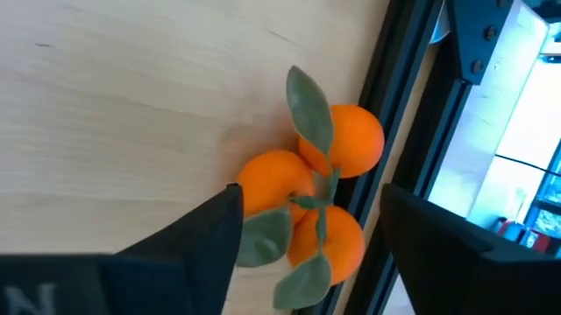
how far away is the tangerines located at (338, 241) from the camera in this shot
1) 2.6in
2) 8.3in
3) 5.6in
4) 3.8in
3)
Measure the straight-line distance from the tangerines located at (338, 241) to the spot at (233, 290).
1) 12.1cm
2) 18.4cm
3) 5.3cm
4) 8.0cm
4)
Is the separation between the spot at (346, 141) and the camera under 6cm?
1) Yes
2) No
2)
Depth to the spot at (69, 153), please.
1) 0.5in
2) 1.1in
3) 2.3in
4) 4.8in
4)
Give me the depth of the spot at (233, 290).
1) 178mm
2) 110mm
1)
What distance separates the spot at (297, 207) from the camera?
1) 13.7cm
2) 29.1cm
1)
